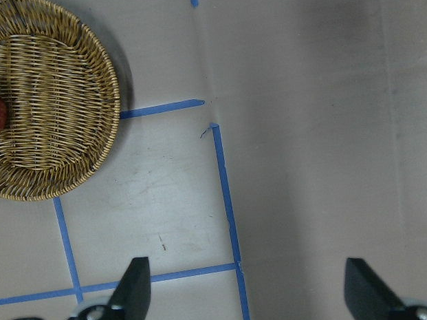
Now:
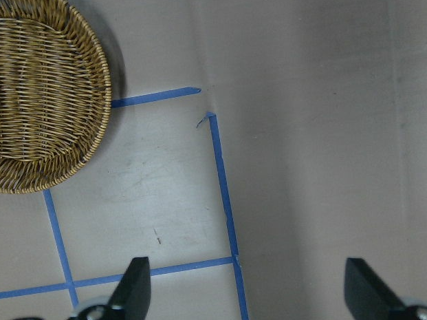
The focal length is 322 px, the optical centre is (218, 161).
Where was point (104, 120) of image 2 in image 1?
[113, 131]
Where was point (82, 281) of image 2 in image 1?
[89, 287]
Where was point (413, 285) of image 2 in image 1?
[412, 291]
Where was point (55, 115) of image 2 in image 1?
[66, 126]
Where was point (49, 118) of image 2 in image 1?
[61, 128]
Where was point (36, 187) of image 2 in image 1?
[48, 195]
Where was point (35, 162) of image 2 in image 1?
[46, 171]
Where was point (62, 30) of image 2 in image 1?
[74, 46]
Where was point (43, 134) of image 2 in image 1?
[54, 144]
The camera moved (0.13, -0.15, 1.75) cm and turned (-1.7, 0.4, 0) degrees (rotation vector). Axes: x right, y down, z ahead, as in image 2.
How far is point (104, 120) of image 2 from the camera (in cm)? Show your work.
In image 1: (113, 131)
Lens distortion: small
With the camera's turn undone = (113, 131) rotated by (1.7, -0.4, 0) degrees = (110, 121)
Disparity in x = 110 - 104 = 6 px, too small to triangulate
Estimated depth ≈ 37.6 cm
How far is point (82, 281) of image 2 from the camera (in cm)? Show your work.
In image 1: (89, 287)
Lens distortion: small
With the camera's turn undone = (89, 287) rotated by (1.7, -0.4, 0) degrees = (88, 276)
Disparity in x = 88 - 82 = 6 px, too small to triangulate
Estimated depth ≈ 44.9 cm
